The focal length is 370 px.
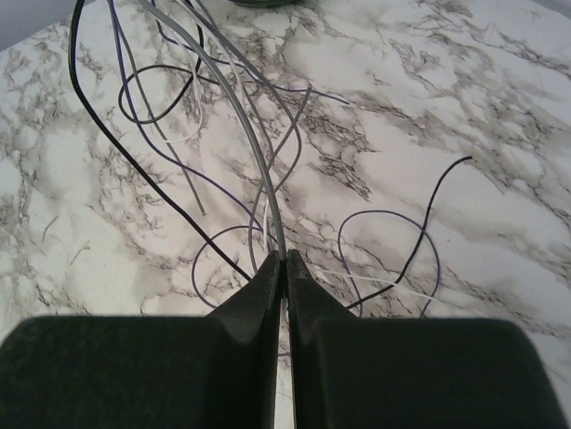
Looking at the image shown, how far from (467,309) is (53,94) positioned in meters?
0.557

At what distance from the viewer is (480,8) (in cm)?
43.1

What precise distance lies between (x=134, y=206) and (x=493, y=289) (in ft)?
1.147

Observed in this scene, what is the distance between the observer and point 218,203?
371mm

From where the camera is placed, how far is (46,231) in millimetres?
393

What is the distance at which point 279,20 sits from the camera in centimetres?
48.2

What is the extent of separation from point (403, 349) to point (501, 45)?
0.480m

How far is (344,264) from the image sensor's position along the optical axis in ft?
1.053

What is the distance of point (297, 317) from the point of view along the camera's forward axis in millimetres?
80

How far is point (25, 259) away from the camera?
0.381 metres

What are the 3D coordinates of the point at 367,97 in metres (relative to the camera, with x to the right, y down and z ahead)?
(0.090, -0.129, 0.399)

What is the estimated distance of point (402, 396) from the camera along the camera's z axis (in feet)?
0.095

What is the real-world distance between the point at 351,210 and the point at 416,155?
87mm

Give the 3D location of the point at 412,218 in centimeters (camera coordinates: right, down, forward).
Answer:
(11.5, 0.3, 32.9)

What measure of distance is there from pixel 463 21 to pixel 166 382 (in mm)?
514

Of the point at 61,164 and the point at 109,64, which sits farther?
the point at 109,64

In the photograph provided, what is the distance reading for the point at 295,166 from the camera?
375 mm

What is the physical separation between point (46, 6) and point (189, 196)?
18.93 inches

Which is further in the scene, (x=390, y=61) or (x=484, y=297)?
(x=390, y=61)

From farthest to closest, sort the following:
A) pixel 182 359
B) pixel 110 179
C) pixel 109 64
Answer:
pixel 109 64 > pixel 110 179 > pixel 182 359

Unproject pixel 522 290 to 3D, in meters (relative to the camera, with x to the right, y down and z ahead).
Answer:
(0.190, 0.061, 0.287)

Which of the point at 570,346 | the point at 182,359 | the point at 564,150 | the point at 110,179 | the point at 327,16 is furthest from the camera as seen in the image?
the point at 327,16
